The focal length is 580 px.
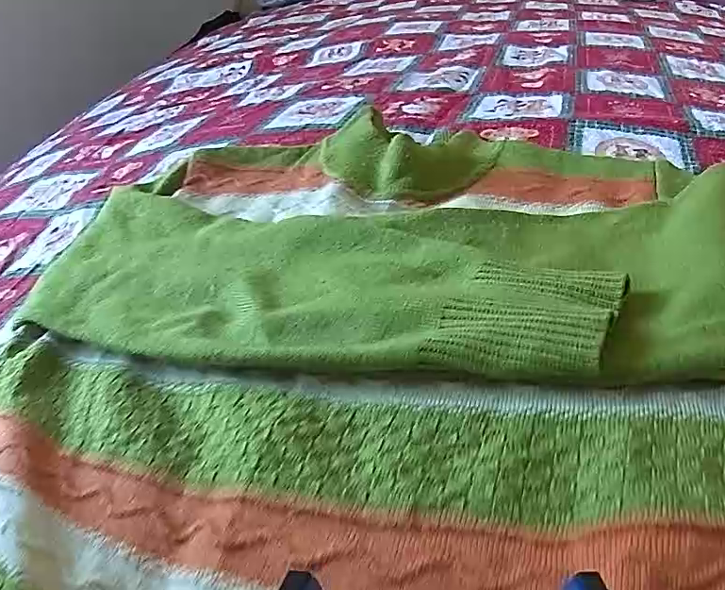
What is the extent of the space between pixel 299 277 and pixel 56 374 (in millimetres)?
148

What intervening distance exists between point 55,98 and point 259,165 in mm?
1648

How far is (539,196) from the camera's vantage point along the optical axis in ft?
1.081

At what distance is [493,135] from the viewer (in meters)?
0.420

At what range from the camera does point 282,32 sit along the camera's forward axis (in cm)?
105.7

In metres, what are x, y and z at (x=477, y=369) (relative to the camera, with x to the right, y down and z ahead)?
(0.042, 0.027, 0.208)

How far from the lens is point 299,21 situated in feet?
3.670

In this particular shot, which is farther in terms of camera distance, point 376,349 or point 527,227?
point 527,227

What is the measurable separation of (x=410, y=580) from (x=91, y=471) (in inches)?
6.06

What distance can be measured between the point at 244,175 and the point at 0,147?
1518 mm

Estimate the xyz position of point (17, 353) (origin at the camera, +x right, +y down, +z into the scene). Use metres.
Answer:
(-0.209, 0.022, 0.306)

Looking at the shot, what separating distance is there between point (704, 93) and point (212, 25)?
1746 mm

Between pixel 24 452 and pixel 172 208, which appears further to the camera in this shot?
pixel 172 208

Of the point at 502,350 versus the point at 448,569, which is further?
the point at 502,350

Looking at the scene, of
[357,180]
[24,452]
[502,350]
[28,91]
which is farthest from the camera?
[28,91]

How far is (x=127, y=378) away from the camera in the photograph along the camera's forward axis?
26.8 centimetres

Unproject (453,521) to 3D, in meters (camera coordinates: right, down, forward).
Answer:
(0.027, 0.068, 0.163)

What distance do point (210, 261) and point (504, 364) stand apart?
0.607 feet

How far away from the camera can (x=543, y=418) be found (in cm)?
18.8

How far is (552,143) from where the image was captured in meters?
0.391

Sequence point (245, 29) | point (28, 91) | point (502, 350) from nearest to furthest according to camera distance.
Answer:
1. point (502, 350)
2. point (245, 29)
3. point (28, 91)

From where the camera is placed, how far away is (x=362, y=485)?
18.4 centimetres

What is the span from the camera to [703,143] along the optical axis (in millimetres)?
376
